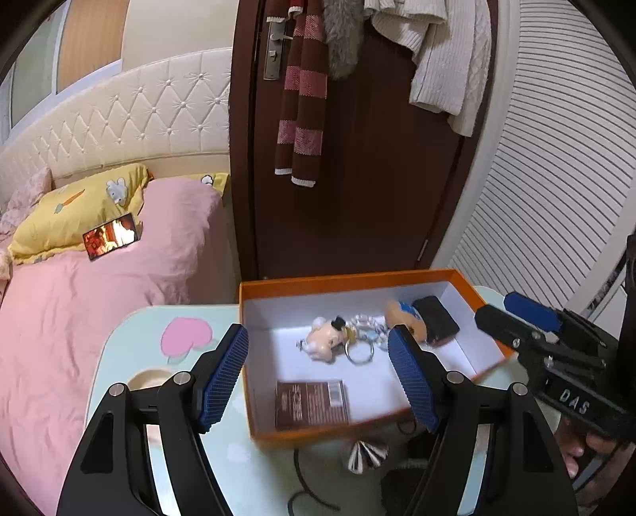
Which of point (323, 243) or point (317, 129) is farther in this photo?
point (323, 243)

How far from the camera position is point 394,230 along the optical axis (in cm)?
88.2

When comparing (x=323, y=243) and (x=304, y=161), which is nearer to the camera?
(x=304, y=161)

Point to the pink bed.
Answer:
(99, 298)

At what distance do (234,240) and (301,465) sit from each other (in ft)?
2.69

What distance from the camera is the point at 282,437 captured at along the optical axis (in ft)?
0.35

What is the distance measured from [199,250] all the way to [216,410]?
51.0 centimetres

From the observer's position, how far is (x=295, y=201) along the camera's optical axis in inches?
31.08

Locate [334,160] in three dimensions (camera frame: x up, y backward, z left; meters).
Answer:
(0.320, -0.699, -0.058)

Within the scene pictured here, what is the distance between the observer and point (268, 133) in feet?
2.08

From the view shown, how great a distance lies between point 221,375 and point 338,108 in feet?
2.33

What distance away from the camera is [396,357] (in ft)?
0.32

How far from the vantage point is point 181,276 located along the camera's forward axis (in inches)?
17.37

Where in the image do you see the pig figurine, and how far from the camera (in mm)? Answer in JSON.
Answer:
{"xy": [325, 341], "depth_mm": 208}

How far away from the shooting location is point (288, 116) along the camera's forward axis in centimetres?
52.7

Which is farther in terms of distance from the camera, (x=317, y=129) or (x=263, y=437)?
(x=317, y=129)

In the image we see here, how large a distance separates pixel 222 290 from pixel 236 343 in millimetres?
677

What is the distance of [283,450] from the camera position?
14.7 centimetres

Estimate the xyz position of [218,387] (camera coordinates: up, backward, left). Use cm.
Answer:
(-4.2, -7.2, 3.4)
